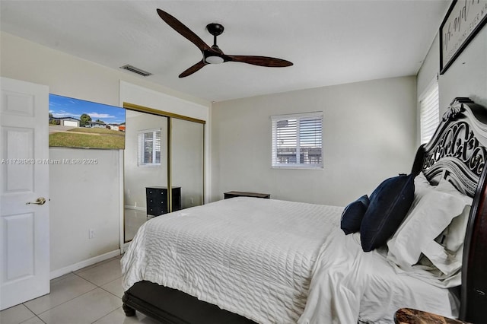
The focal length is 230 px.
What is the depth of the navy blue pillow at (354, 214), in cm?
158.3
